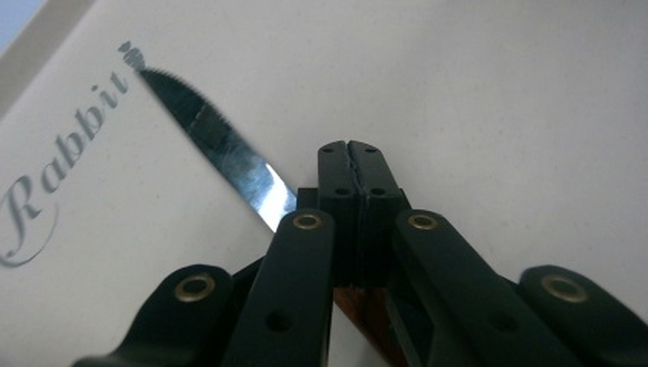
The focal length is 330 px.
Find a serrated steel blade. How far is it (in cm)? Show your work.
Location: (243, 168)
Edge pixels: (203, 154), (231, 128)
Apparent size = √((231 − 203)² + (154 − 128)²) = 38 px
Real size ≈ 1.4 cm
Depth = focal length × real size / apparent size = 330 × 1.4 / 38 = 12.2 cm
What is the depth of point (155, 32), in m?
0.149
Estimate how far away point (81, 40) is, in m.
0.155
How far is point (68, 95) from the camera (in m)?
0.145
